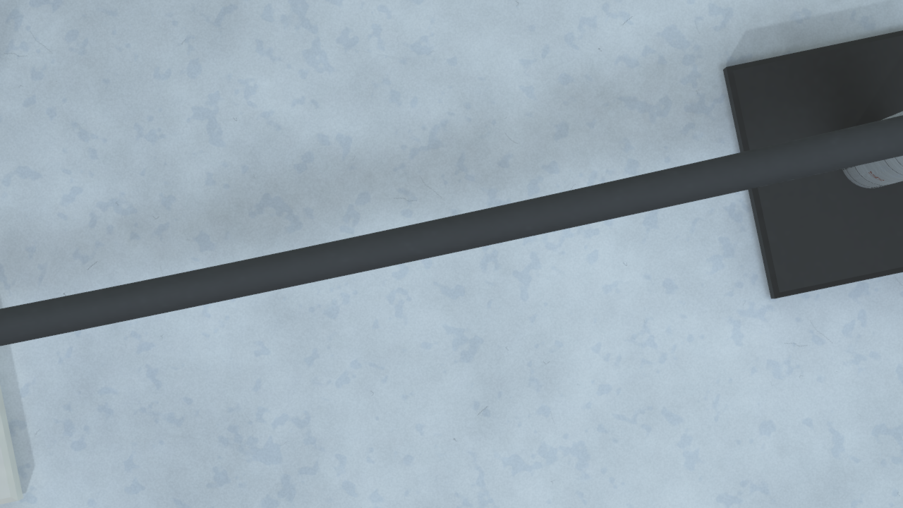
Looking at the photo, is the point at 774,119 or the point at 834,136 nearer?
the point at 834,136

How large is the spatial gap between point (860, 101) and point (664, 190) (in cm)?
19.7

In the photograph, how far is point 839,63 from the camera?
90.6 centimetres

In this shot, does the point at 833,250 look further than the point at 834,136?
Yes

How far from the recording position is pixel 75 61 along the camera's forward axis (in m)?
0.922

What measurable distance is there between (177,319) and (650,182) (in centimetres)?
25.1

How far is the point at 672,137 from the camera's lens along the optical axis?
92.1 cm

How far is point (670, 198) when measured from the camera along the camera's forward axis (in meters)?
0.734

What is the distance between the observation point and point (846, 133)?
2.316ft

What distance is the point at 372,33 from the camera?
0.922 meters

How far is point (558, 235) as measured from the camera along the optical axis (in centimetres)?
92.0

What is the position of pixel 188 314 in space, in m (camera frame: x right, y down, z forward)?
(-0.100, 0.023, 0.920)

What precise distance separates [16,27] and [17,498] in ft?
0.588

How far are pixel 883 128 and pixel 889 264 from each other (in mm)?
214

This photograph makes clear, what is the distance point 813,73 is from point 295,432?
238mm

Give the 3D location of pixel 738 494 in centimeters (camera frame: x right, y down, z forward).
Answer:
(10.9, 9.1, 91.8)

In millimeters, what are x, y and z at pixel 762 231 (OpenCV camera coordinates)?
(117, -8, 906)

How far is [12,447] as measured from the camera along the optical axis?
0.916 metres

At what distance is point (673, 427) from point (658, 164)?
100 mm

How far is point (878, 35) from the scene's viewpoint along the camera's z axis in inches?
35.74
